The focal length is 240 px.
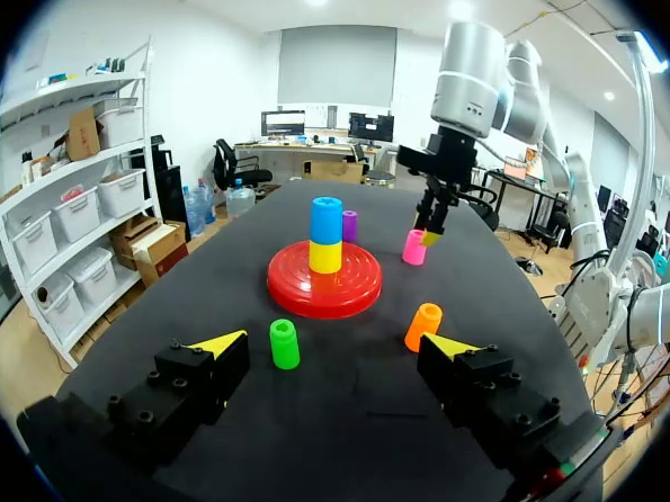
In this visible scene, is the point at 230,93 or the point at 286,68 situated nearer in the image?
the point at 230,93

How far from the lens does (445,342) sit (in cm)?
8.3

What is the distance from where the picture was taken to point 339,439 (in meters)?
0.156

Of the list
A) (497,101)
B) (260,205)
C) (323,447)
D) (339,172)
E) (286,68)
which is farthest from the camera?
(286,68)

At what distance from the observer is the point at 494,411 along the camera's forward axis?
3.9 cm

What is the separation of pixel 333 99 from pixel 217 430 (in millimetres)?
3352

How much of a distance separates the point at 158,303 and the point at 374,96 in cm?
317.1

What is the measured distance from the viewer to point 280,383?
20.6 centimetres

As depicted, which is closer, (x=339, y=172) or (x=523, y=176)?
(x=339, y=172)

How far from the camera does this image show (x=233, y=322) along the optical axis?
274 mm

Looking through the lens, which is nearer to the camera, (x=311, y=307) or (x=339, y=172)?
(x=311, y=307)

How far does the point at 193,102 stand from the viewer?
1.645 metres

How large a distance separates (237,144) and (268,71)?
133.5cm

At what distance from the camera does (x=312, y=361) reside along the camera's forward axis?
23.3 centimetres

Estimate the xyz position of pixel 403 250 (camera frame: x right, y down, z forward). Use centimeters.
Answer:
(13.9, -0.1, 46.8)

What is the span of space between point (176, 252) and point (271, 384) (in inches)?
56.88

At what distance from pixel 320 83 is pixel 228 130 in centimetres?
139.3

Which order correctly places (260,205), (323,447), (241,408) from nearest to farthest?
(323,447) < (241,408) < (260,205)

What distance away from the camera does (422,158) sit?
0.991 feet

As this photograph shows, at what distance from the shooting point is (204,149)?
6.617 feet

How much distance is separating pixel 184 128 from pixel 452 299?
2.417 metres

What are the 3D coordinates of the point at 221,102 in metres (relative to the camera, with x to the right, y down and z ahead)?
(-1.259, -1.606, 2.003)

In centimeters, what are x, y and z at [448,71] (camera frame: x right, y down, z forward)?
(14.9, -24.1, 22.2)
